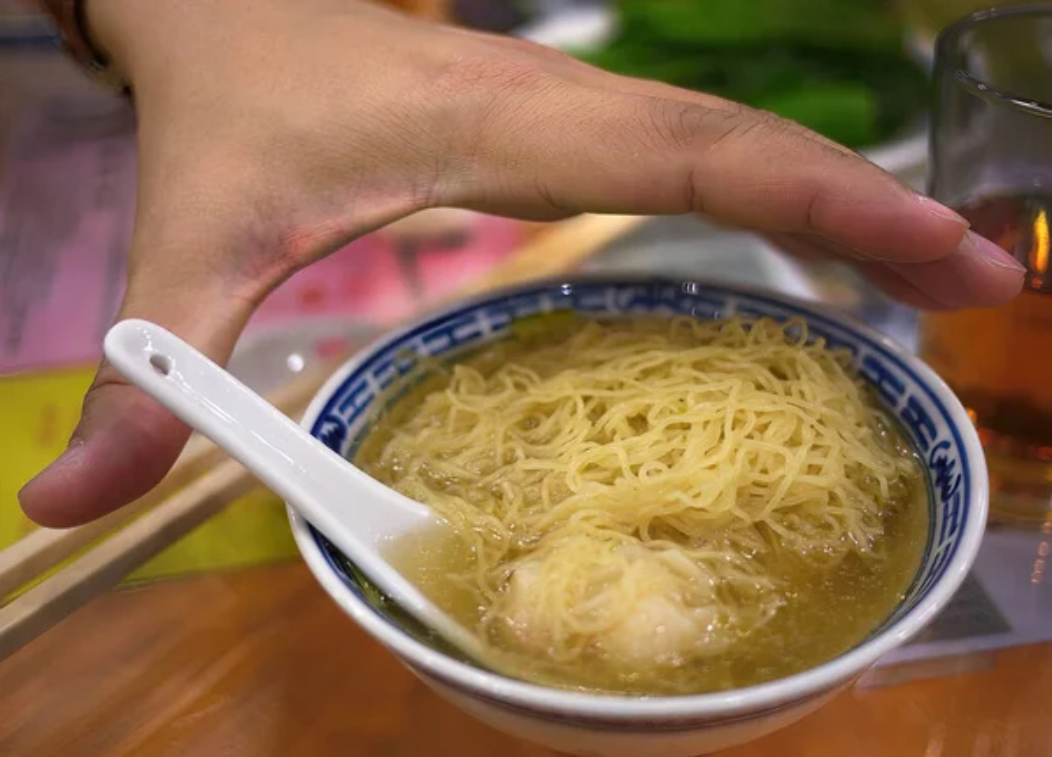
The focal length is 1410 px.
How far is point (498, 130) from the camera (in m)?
0.312
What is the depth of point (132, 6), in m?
0.345
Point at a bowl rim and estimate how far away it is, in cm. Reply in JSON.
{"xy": [660, 705], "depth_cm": 23.6}
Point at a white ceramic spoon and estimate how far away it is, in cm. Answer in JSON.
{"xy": [284, 463], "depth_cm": 27.9}
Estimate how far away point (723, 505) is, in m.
0.276
